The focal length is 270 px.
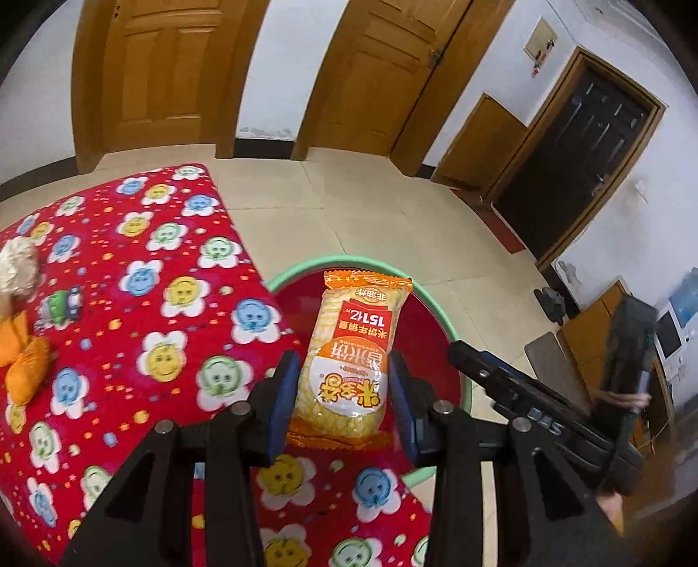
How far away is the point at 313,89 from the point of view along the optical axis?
1.117 metres

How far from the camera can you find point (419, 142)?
1711 mm

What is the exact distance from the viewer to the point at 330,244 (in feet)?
3.665

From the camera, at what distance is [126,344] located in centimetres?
13.7

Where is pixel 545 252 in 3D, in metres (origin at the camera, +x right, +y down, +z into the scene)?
(1.738, -0.316, 1.861)

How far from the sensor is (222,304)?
0.601ft

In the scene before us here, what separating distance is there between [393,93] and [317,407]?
1998 mm

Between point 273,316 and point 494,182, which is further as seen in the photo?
point 494,182

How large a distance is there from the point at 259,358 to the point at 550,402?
0.179 meters

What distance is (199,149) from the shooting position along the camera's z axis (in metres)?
1.235

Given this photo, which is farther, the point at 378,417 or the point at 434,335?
the point at 434,335

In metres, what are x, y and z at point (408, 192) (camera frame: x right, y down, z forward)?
(0.415, -0.639, 1.686)

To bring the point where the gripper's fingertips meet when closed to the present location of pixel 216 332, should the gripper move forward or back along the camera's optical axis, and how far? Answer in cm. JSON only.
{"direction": "forward", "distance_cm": 3.8}

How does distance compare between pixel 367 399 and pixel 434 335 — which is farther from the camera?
pixel 434 335

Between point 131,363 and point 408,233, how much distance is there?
4.507 ft

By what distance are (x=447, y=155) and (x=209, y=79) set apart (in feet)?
5.717

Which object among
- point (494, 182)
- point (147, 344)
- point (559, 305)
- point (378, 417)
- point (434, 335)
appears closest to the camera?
point (378, 417)

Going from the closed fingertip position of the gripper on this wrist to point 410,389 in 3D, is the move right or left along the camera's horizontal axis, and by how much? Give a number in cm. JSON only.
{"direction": "right", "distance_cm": 2.3}

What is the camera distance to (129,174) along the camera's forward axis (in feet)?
3.131

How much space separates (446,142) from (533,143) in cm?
95.8

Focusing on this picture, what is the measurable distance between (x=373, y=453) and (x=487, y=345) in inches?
44.30

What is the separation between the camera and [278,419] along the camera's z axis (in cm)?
7.8

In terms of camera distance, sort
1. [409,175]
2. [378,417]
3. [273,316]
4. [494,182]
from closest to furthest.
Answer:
[378,417], [273,316], [409,175], [494,182]

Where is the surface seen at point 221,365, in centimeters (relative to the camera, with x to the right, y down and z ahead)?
(-8.1, 5.0, 15.6)

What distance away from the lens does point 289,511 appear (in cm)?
11.4

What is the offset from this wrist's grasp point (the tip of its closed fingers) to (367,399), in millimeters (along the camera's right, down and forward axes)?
(9, 11, -27)

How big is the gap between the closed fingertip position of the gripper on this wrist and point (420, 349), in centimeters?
22.0
